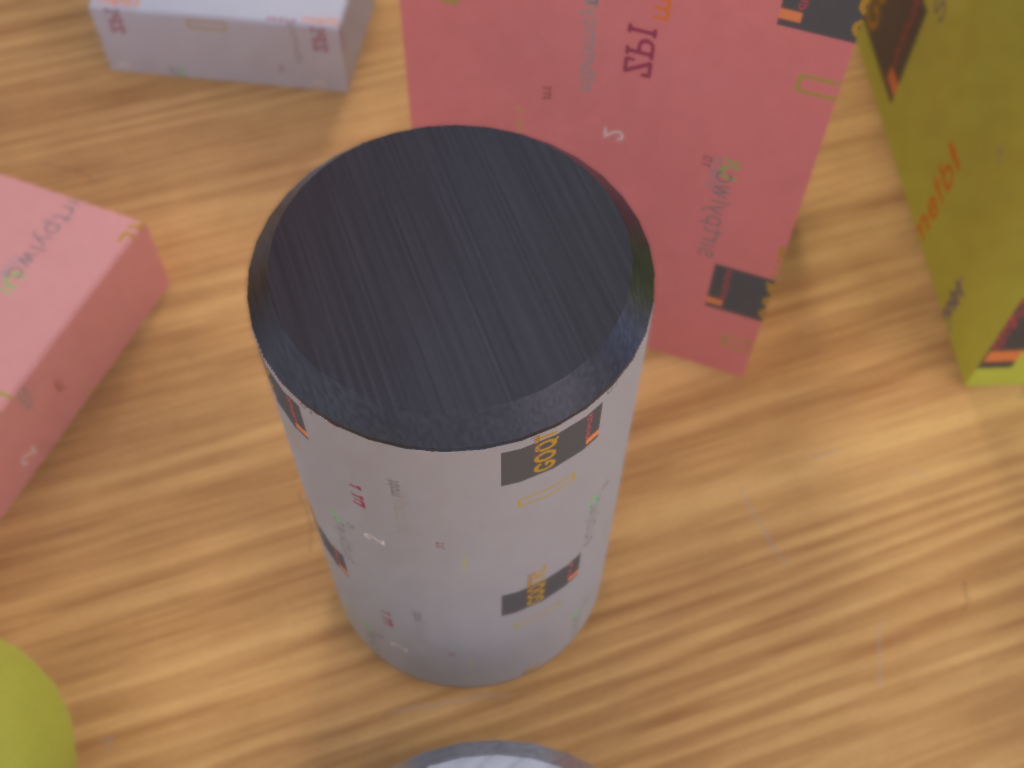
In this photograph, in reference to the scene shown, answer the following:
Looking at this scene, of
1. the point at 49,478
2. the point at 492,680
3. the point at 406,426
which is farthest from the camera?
the point at 49,478

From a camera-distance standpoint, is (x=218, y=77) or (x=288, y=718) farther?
(x=218, y=77)

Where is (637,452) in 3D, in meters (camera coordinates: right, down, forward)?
(0.034, 0.018, 0.298)

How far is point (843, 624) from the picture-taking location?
27.3 cm

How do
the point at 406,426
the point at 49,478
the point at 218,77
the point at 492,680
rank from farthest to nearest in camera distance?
the point at 218,77, the point at 49,478, the point at 492,680, the point at 406,426

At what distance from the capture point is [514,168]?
0.616 feet

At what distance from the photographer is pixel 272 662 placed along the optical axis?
0.267m

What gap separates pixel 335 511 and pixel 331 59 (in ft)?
0.676

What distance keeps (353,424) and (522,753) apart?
0.092m

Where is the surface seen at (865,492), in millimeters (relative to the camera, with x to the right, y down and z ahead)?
(93, 28, 292)

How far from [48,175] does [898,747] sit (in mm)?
293

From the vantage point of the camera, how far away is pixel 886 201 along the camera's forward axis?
0.347m

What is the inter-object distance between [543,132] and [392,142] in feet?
0.253

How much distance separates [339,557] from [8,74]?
0.805 feet

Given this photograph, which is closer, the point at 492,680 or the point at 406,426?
the point at 406,426

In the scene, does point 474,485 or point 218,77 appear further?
point 218,77

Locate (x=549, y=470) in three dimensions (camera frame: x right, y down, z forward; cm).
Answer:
(0.6, 1.4, 17.8)

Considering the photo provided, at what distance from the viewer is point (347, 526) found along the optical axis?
201 millimetres

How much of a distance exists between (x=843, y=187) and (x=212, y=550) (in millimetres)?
218

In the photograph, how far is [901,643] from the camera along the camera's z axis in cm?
27.0

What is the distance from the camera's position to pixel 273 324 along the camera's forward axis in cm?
17.1

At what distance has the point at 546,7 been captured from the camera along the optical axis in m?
0.231

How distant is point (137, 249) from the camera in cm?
30.4
